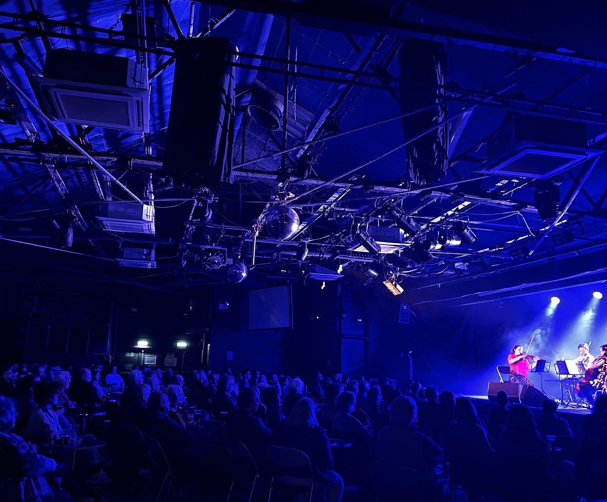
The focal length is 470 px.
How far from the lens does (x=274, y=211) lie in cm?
697

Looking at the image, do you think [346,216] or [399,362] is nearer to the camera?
[346,216]

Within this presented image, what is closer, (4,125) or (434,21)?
(434,21)

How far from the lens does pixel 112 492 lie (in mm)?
5964

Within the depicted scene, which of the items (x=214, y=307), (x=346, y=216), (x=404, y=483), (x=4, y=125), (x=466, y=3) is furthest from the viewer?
(x=214, y=307)

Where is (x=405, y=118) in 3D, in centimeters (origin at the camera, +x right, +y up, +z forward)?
(100, 130, 454)

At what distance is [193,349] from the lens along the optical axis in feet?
63.1

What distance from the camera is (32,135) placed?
5.99 m

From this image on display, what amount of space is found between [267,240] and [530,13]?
7214 mm

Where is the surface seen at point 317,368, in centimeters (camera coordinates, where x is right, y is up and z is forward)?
(50, -416, 1655)

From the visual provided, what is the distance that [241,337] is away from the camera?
679 inches

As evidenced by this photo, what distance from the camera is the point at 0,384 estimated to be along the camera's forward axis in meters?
9.37

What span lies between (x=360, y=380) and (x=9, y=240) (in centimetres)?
972

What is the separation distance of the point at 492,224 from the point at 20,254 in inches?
516

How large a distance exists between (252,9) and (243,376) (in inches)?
429

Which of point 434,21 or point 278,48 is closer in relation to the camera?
point 434,21

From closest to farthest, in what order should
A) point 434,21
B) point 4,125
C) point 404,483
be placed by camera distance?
1. point 404,483
2. point 434,21
3. point 4,125

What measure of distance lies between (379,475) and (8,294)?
1638 centimetres

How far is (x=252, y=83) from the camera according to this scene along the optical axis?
27.3 ft

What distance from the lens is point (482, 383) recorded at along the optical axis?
1667 centimetres

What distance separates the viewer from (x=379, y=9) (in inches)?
132

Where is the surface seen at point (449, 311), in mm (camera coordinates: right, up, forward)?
(5380, -2226, 17084)

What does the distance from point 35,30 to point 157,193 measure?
7577 millimetres
